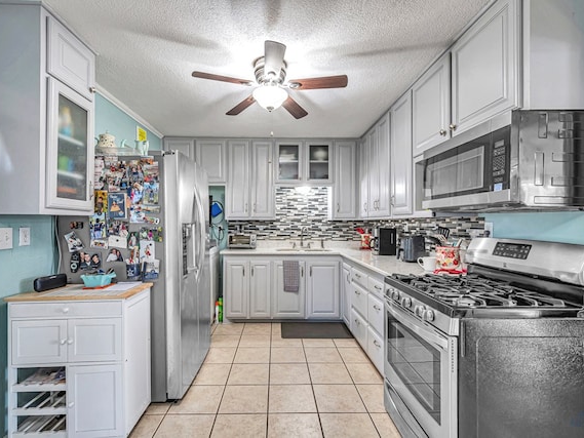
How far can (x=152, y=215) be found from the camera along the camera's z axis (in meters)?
2.03

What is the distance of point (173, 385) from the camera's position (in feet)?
6.83

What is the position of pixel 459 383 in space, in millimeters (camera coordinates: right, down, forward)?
(667, 657, 1238)

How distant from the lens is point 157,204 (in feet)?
6.67

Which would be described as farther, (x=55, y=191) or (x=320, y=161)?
(x=320, y=161)

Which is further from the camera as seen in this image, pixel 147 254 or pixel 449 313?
pixel 147 254

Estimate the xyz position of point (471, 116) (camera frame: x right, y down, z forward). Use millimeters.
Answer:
(988, -566, 1710)

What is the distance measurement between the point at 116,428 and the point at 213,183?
284 cm

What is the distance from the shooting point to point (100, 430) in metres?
1.63

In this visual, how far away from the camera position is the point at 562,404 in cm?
126

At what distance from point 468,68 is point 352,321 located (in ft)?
8.20

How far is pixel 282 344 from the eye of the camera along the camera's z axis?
3.13m

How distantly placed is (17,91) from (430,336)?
7.77 feet

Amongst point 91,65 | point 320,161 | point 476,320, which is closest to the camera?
point 476,320

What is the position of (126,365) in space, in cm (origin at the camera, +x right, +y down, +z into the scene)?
(-93, 83, 168)

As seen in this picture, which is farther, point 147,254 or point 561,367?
point 147,254

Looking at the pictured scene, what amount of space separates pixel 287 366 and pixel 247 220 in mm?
2072

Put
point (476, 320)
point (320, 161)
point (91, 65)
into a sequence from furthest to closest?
point (320, 161) > point (91, 65) > point (476, 320)

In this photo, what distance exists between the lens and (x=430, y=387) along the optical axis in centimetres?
143

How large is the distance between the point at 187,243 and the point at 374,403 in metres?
1.76

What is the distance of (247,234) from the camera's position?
4.14 m

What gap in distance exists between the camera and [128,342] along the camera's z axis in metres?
1.71

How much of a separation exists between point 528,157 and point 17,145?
2.43m
